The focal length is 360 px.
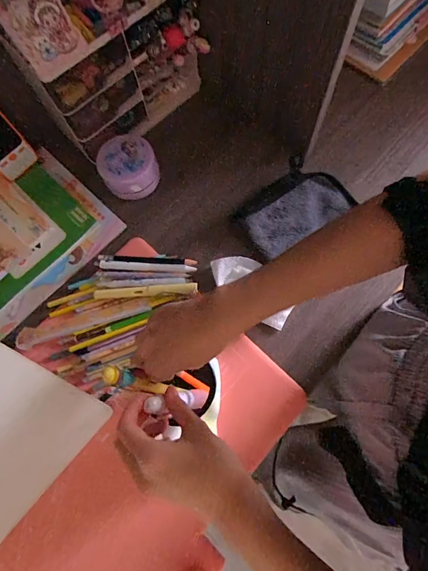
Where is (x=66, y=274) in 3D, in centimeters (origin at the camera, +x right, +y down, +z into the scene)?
(-21.1, -1.7, 51.9)

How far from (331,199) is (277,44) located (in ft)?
0.833

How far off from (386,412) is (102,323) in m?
0.341

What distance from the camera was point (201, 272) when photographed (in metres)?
0.493

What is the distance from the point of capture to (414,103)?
568 millimetres

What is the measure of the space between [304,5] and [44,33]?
0.332 m

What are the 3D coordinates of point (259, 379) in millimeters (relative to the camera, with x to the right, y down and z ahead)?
(58, 118, 477)

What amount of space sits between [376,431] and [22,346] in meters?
0.427

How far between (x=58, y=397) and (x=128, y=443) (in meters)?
0.161

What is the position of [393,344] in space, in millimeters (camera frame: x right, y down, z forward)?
(184, 59, 382)

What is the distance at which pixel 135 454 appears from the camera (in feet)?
0.945

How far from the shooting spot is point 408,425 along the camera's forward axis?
331 mm

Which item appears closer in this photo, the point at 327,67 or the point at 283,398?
the point at 283,398

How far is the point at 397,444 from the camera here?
1.108 feet

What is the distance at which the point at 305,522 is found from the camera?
1.279 feet

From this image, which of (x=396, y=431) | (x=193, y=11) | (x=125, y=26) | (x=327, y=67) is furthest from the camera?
(x=327, y=67)

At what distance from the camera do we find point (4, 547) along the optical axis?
436 millimetres

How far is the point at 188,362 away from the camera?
1.098 feet

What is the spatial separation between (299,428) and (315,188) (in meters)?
0.320

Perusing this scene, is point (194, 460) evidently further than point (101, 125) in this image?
No

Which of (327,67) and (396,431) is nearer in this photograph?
(396,431)

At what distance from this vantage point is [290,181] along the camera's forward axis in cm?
51.8

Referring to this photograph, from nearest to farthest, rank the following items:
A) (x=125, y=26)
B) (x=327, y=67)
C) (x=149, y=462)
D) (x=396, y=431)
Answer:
1. (x=149, y=462)
2. (x=396, y=431)
3. (x=125, y=26)
4. (x=327, y=67)
